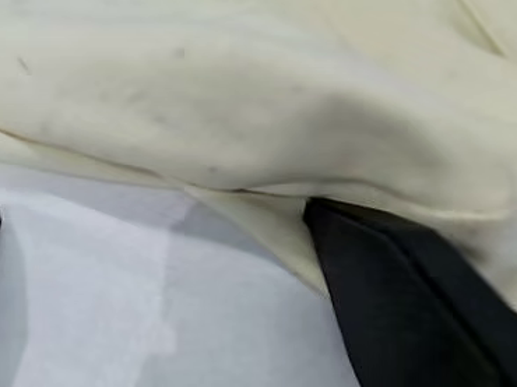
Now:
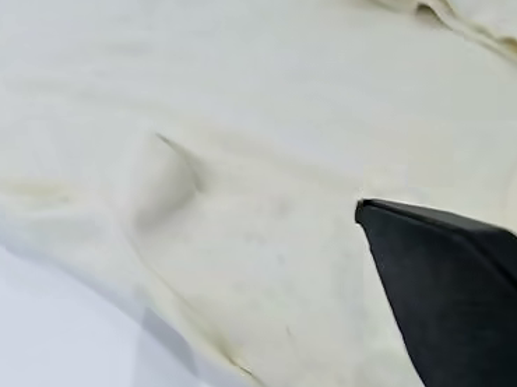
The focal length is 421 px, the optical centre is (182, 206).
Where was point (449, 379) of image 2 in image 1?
on the gripper
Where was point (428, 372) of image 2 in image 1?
on the gripper
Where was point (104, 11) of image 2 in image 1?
out of view
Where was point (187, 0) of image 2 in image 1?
out of view
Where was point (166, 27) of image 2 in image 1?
out of view
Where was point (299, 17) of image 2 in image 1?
out of view
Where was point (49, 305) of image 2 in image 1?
out of view
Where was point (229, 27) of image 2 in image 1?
out of view
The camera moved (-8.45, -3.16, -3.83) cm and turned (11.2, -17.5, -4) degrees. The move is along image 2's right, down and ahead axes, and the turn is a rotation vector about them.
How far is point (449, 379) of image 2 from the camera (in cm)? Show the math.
Same point in image 1: it moves with the camera, so can't triangulate
Depth by eye ~ 7.0 cm
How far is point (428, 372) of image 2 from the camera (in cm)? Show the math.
Same point in image 1: it moves with the camera, so can't triangulate
Depth by eye ~ 7.5 cm
